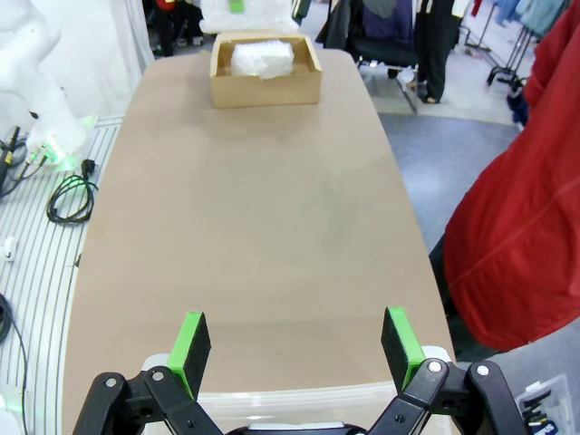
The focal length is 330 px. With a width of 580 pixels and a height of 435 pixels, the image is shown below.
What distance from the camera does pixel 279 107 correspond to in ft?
2.37

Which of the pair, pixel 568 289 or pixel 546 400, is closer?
pixel 568 289

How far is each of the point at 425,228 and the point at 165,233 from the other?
1.46m

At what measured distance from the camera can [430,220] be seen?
1.69 m

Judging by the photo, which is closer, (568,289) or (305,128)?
(568,289)

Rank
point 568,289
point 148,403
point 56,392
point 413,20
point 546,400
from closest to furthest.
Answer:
1. point 148,403
2. point 568,289
3. point 56,392
4. point 546,400
5. point 413,20

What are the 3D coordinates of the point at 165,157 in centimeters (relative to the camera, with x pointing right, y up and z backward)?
(-25.2, 13.7, -62.5)

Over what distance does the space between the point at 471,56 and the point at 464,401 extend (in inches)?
155.32

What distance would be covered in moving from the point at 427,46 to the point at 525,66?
2.14 metres

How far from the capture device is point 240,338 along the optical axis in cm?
44.1

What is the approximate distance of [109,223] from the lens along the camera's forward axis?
0.54 meters

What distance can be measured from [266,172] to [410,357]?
0.54 m

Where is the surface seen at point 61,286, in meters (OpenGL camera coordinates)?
(-0.507, -0.137, -0.597)

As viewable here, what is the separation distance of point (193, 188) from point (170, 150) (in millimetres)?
122

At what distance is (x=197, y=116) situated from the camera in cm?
69.7

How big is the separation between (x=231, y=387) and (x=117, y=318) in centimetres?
20.4

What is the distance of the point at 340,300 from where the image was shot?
18.82 inches

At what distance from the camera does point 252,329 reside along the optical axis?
17.68 inches

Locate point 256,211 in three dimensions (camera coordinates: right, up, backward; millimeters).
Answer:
(-57, 23, -560)

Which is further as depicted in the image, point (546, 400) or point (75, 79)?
point (75, 79)

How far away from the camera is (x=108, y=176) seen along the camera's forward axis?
1.948 feet

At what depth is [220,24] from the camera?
0.49 meters

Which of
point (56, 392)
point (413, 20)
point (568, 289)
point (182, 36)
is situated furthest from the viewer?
point (182, 36)
